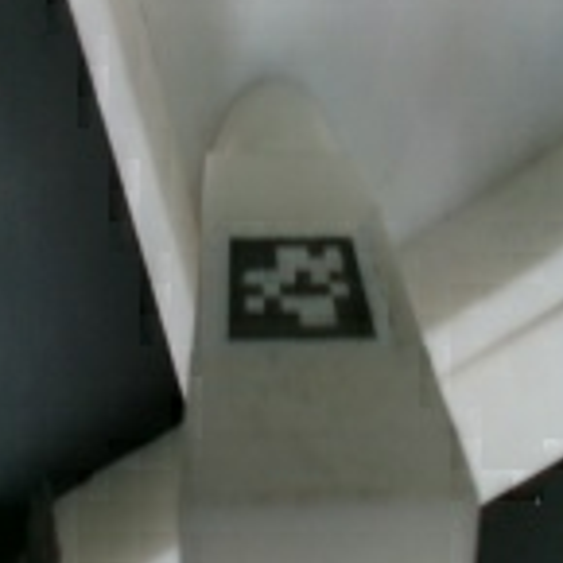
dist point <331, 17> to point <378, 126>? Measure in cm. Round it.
About 2 centimetres.
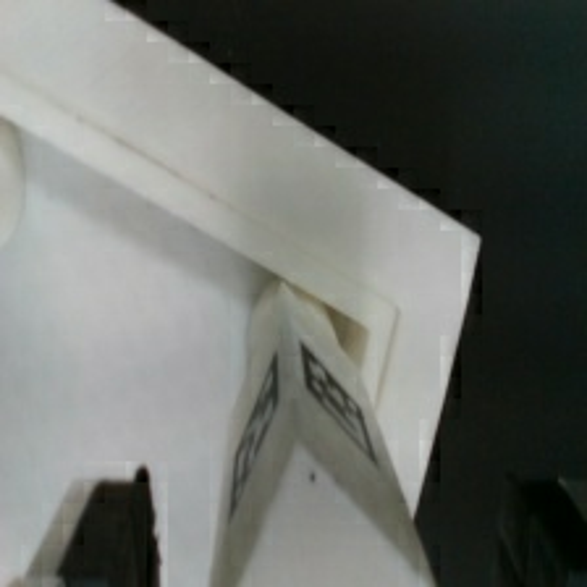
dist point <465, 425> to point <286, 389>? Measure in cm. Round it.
About 12 centimetres.
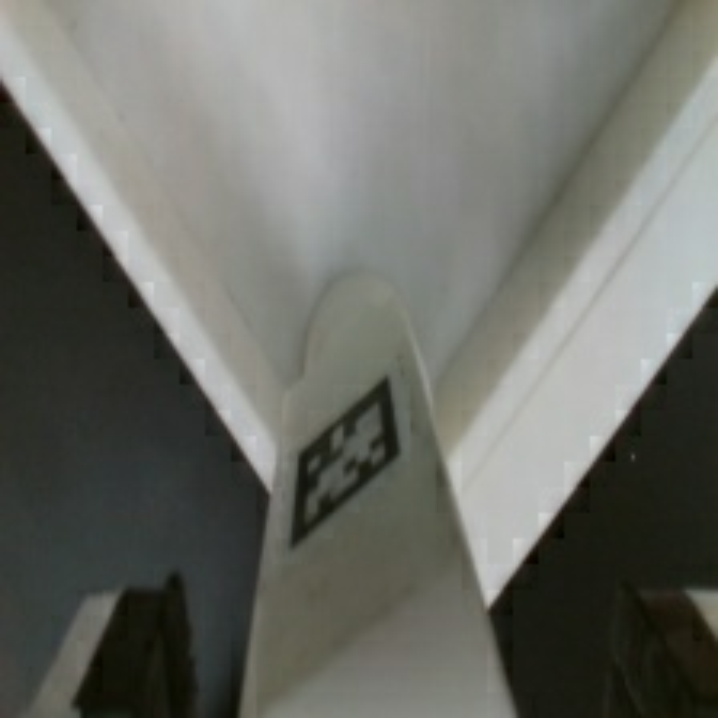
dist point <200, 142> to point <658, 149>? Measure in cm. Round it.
About 11 centimetres.
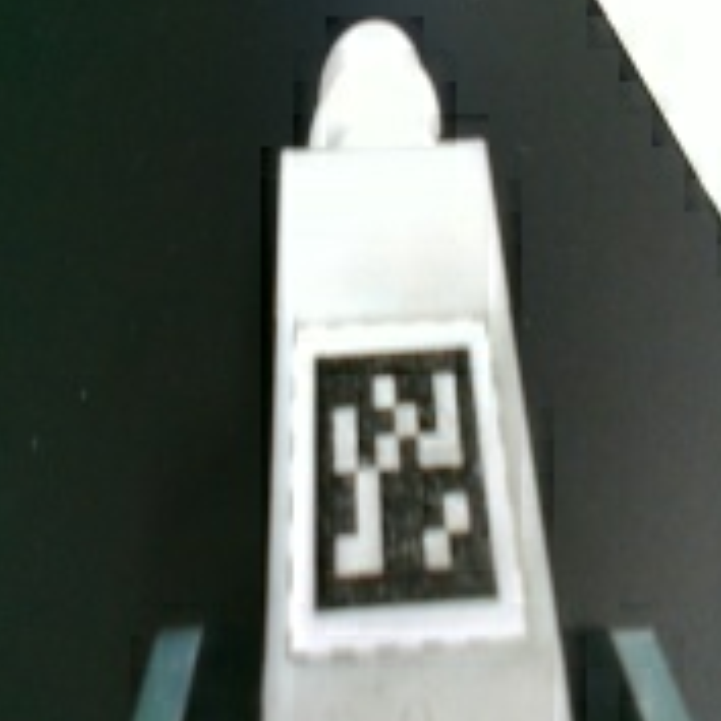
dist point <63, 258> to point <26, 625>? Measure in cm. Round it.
About 4 centimetres.
